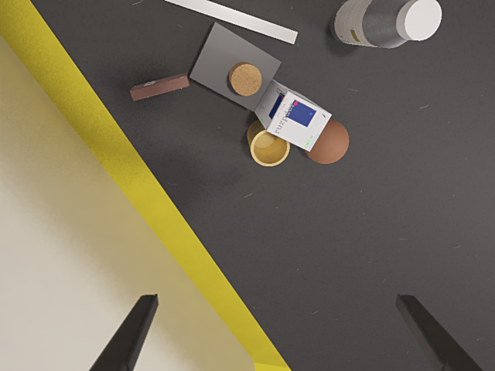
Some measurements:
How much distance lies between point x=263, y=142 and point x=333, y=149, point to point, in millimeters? 93
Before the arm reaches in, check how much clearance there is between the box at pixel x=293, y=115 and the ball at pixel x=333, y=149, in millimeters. 18
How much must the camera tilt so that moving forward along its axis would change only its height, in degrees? 26
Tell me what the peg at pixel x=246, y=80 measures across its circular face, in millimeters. 31
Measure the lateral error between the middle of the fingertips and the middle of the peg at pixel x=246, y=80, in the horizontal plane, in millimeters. 56
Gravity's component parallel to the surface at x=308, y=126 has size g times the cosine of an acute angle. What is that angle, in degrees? 90
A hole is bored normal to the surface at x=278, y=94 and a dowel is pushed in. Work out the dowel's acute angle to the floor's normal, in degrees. 90
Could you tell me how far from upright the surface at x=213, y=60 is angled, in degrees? 90
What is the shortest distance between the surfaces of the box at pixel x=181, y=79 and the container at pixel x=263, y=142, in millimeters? 89
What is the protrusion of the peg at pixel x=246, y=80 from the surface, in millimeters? 28
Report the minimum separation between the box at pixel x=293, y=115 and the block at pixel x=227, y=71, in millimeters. 4
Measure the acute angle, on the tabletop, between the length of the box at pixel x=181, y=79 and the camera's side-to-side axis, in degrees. 13
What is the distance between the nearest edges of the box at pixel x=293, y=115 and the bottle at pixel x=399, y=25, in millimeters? 74
